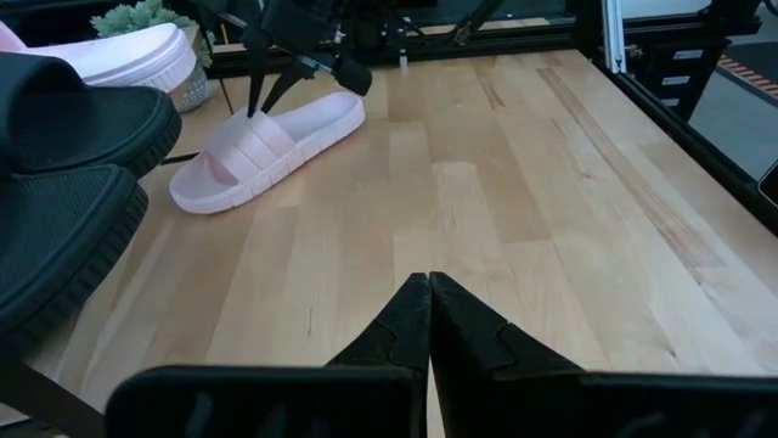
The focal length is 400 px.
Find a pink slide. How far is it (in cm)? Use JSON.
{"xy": [260, 146], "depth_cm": 40.9}
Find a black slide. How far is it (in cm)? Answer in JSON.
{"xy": [74, 125], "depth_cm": 19.1}
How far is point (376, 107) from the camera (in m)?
0.557
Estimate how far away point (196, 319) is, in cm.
31.1
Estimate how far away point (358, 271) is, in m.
0.335
